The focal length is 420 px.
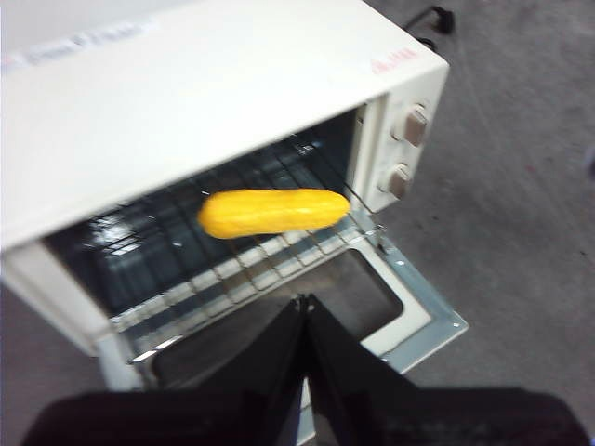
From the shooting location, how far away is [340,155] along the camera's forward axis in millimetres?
392

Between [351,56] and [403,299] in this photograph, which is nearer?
[351,56]

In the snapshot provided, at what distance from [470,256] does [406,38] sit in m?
0.24

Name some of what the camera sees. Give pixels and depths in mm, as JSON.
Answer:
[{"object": "corn", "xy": [271, 212], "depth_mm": 359}]

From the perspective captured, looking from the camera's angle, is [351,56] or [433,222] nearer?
[351,56]

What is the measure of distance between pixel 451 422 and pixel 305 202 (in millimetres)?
322

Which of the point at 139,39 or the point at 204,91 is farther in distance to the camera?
the point at 139,39

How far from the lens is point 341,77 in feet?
1.08

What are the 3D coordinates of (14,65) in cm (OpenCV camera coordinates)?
(-23.8, -13.0, 34.6)

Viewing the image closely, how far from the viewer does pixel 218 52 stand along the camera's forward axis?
352mm

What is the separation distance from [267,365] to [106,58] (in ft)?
1.14

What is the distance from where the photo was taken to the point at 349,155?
0.38m

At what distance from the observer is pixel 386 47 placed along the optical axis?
35.4cm

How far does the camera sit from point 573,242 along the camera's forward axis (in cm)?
48.2

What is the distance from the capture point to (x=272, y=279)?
1.383ft

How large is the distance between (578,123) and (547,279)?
0.28 m

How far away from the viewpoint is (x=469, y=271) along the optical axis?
0.46m

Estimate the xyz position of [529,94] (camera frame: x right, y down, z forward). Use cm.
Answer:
(33.8, -19.5, 63.8)
